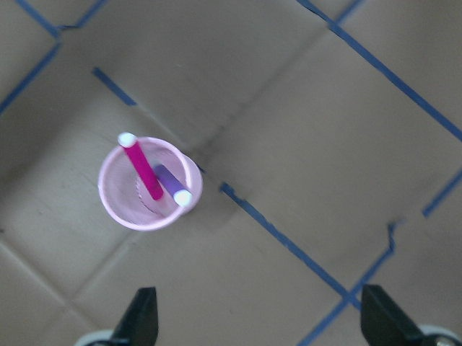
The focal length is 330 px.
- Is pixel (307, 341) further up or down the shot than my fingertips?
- Pixel (307, 341) is further down in the shot.
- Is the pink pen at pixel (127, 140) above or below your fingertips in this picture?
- The pink pen at pixel (127, 140) appears above the fingertips in the picture.
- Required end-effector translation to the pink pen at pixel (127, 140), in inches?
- 4.3 inches to the left, 3.0 inches up and 6.1 inches forward in the gripper frame.
